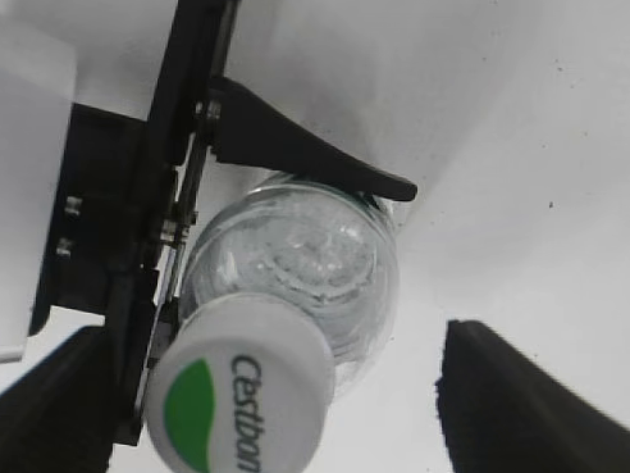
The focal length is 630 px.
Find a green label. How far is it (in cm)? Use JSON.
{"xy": [190, 398], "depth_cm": 10.5}
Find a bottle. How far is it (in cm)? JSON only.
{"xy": [287, 304], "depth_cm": 12.0}
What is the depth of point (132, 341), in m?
0.211
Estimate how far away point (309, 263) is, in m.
0.156
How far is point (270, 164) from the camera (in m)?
0.197
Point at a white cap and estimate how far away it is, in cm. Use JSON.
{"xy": [241, 390], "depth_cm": 10.3}
